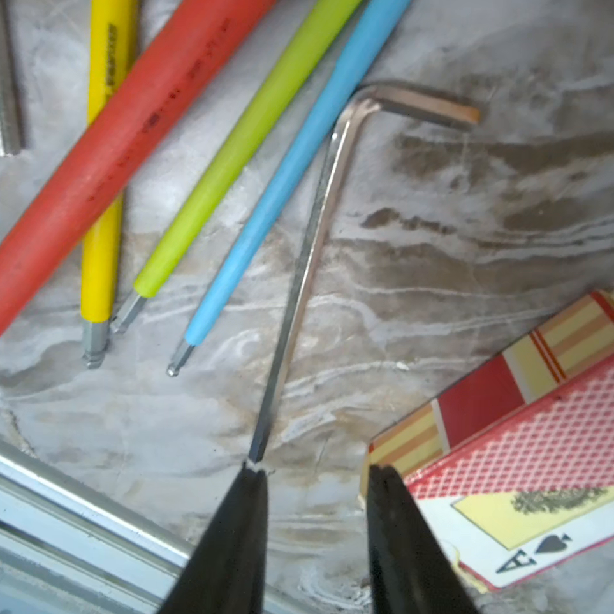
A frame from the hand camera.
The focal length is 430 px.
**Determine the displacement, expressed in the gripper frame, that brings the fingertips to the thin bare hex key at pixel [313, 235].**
To get to the thin bare hex key at pixel [313, 235]: 0.3 centimeters to the left, 3.8 centimeters up and 4.3 centimeters forward.

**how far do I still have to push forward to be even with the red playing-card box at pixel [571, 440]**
Approx. 2.3 centimeters.

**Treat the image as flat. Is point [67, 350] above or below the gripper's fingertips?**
In the image, point [67, 350] is above the gripper's fingertips.

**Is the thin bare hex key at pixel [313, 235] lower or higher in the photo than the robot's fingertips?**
In the photo, the thin bare hex key at pixel [313, 235] appears higher than the robot's fingertips.

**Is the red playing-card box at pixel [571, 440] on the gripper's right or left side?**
Easy: right.

